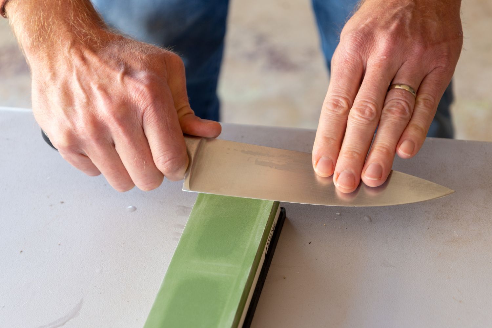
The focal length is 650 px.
Tip to tip, the knife handle at <188, 142> measures about 125 mm.
The physical length of the chef's knife at <287, 178> comes to roughly 318 mm.
A gripper closing on the knife handle at <188, 142> needs an opening of about 21 mm.
